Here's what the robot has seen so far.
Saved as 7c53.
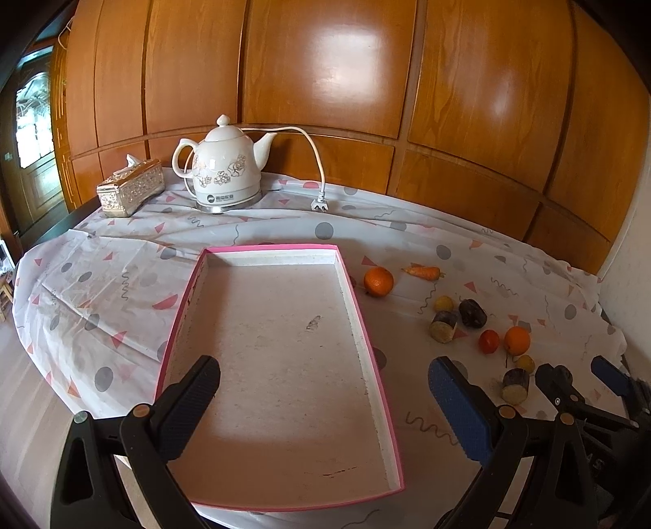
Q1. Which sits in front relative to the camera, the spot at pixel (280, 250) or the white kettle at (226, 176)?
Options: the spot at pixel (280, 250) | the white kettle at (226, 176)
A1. the spot at pixel (280, 250)

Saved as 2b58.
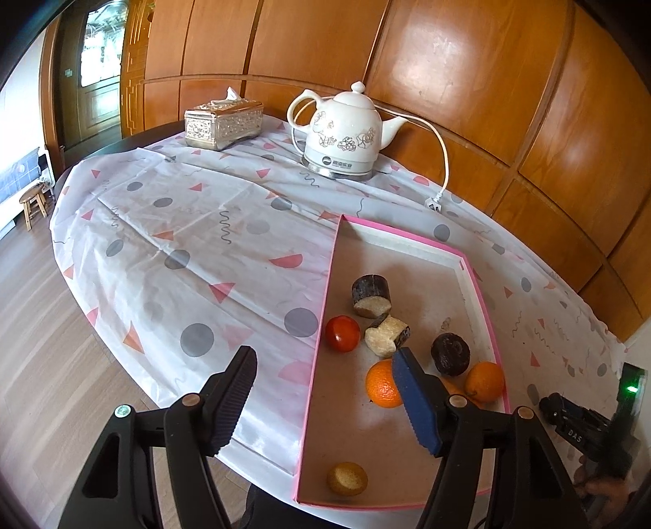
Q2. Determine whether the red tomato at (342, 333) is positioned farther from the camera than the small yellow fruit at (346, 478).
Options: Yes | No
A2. Yes

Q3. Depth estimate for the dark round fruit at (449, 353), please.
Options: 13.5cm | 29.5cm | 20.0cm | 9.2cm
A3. 20.0cm

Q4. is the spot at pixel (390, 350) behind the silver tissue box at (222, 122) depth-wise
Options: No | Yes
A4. No

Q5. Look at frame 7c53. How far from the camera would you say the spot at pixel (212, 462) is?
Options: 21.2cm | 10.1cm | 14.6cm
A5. 14.6cm

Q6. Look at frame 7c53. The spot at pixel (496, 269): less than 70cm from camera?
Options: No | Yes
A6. Yes

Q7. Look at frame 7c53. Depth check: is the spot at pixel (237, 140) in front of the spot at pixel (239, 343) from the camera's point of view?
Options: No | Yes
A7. No

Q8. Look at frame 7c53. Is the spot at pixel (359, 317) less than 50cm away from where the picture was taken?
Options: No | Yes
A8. Yes

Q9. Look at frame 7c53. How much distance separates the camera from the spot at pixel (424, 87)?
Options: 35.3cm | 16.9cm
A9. 35.3cm

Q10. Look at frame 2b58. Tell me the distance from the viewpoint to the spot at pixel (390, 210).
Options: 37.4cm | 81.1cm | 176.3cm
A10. 37.4cm

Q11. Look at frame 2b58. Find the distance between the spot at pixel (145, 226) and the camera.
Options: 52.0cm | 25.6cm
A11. 25.6cm

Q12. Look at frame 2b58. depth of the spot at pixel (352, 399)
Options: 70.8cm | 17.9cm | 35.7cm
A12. 17.9cm

